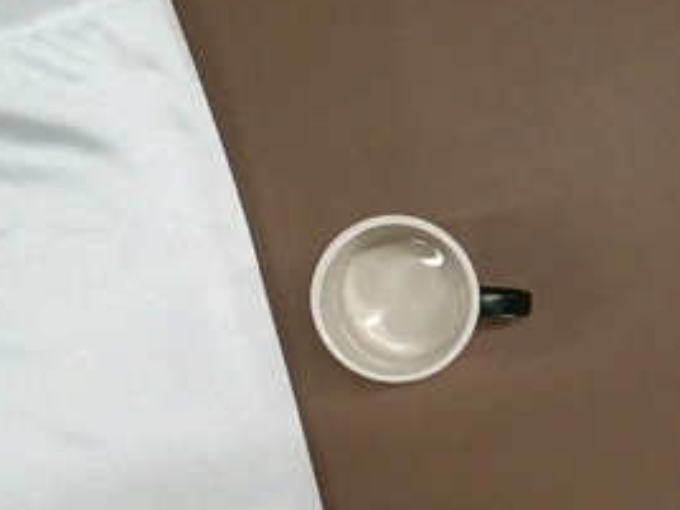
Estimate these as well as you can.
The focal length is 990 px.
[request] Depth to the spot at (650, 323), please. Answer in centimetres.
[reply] 61.7 cm
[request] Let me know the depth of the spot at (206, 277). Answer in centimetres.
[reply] 66.1 cm
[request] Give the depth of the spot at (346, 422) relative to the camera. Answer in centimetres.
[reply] 64.9 cm
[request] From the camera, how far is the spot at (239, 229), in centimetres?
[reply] 65.8 cm
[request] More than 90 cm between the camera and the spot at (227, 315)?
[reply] no
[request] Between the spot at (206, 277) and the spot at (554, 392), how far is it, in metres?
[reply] 0.237 m
